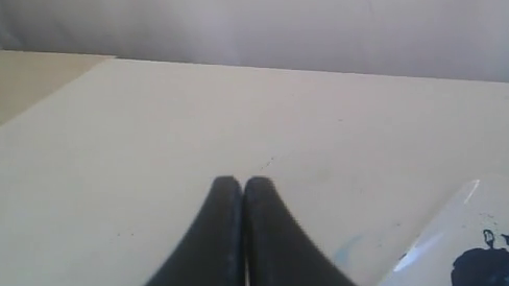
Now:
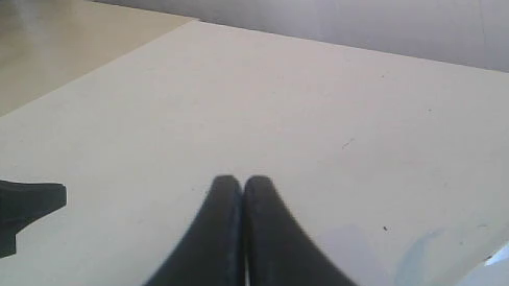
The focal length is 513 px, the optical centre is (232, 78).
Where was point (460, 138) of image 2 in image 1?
[370, 143]
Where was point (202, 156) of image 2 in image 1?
[127, 197]
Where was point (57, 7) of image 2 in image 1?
out of view
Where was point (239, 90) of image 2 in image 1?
[160, 124]
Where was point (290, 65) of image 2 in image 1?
[208, 92]
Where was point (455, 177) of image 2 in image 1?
[368, 182]
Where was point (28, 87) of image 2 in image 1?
out of view
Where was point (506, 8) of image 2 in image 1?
[397, 17]
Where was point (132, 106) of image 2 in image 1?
[51, 155]
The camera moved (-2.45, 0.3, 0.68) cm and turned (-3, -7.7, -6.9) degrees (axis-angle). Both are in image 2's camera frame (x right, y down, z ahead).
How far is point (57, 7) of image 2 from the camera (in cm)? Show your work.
Match in image 1: out of view, so can't triangulate
Depth by eye ~ 210.9 cm
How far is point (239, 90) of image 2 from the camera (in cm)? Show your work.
Match in image 1: (160, 124)
Lens distortion: small
Without the rotation = (160, 124) rotated by (3, 7.7, 6.9) degrees = (226, 92)
Shift in x = 226 - 239 = -13 px
Pixels from centre = 226 - 232 = -6 px
Depth = (focal length * move right - pixels from centre * move ahead) / shift = (513 * (-2.45) - (-6) * 0.68) / (-13) = (-1256.85 - (-4.08)) / (-13) = -1252.77 / (-13) = 96.4 cm
